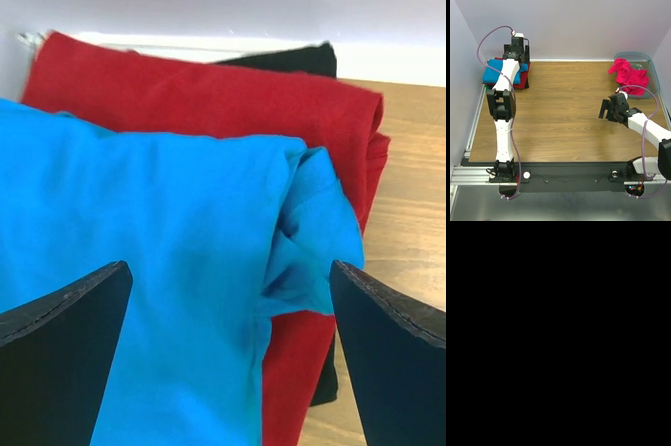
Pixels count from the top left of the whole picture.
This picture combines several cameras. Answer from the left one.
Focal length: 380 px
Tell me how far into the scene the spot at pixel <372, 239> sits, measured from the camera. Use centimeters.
26.4cm, roughly.
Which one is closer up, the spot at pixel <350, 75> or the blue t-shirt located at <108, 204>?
Going with the blue t-shirt located at <108, 204>.
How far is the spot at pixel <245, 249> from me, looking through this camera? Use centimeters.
Looks like 18.6cm.
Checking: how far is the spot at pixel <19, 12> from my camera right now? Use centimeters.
Around 31.8cm.
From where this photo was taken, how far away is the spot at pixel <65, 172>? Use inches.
It's 8.6in away.
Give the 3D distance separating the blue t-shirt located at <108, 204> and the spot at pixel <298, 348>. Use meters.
roughly 0.133m
